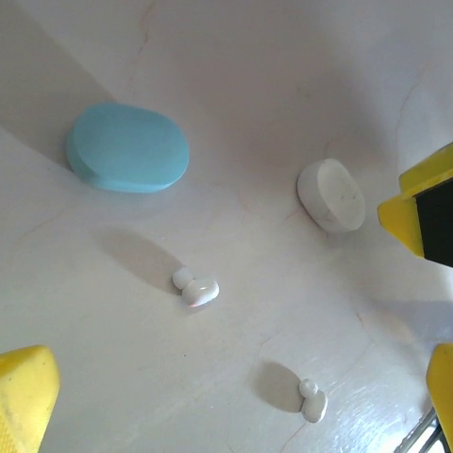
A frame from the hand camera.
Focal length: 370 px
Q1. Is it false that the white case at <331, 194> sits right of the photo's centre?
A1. No

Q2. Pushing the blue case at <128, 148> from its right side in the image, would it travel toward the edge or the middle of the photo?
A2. The edge

